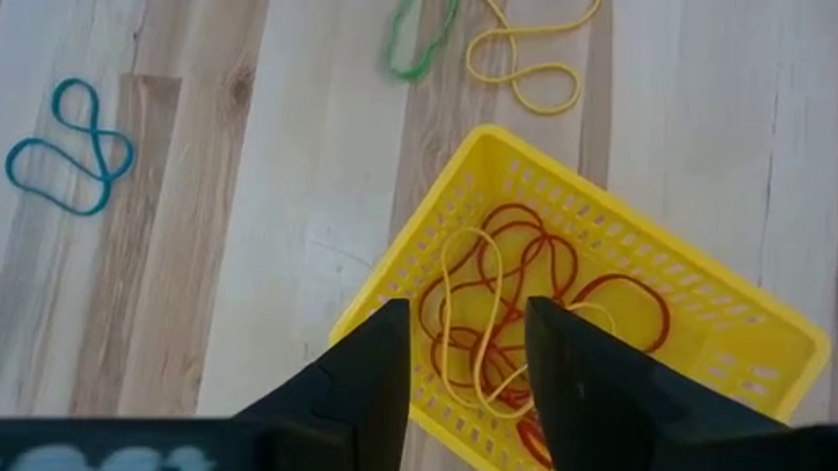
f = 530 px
Q1. Please say if the yellow bin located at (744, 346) is on the left or right of the tool.
A1. Right, as far as I can tell.

Q2. wrist camera vertical offset from the gripper axis to the yellow bin
A2. You need 2.6 inches down.

Q3. How far forward until the jaws are level with the yellow bin?
A3. 3.7 inches along the approach axis.

